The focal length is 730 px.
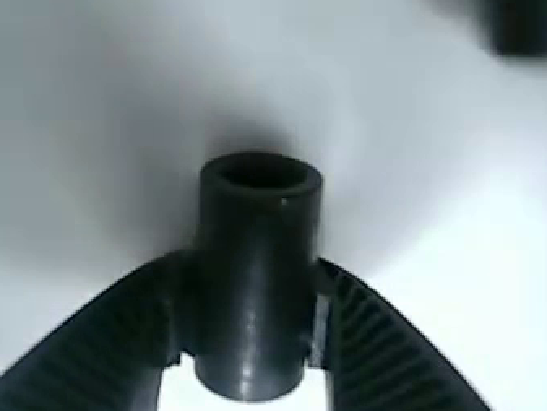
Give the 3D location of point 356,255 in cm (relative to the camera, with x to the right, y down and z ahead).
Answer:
(1.8, 1.1, 16.0)

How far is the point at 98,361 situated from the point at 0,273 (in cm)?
6.3

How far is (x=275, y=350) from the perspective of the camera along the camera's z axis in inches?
5.06

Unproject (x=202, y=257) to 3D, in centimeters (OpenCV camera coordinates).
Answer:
(-1.2, 0.9, 12.8)

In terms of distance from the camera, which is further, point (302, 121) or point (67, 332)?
point (302, 121)

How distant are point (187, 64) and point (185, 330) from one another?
0.164ft

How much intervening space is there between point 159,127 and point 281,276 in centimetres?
4.2

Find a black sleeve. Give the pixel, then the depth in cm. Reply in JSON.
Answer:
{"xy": [257, 223], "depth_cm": 12.0}

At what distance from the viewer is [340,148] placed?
0.148m

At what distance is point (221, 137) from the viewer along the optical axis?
146 mm

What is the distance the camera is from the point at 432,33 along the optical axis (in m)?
0.137

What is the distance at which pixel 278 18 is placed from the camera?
136 millimetres

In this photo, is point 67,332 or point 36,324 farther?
point 36,324

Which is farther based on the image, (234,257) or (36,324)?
(36,324)

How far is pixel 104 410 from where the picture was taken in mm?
96

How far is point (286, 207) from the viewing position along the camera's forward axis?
0.394 feet

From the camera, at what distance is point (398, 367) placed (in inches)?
4.13
